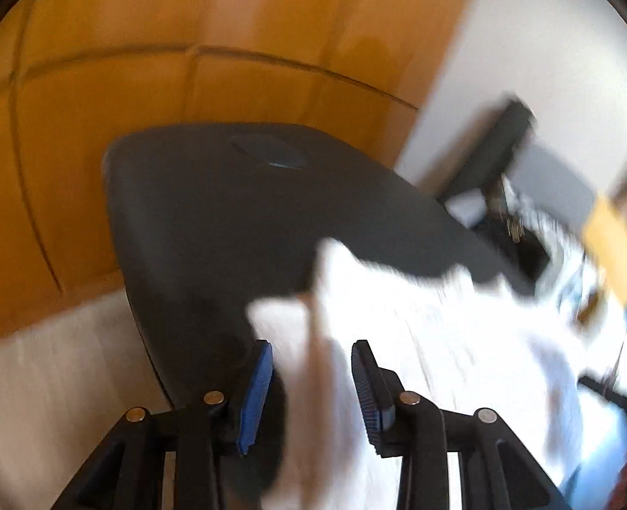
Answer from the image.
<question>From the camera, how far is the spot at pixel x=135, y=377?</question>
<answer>Depth: 53.1 cm.</answer>
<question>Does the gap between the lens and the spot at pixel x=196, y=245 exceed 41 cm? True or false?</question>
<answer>False.</answer>
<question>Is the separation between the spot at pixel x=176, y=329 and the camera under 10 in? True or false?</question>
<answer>True.</answer>
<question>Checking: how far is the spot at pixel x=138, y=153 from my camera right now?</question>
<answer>It's roughly 32.7 cm from the lens.</answer>
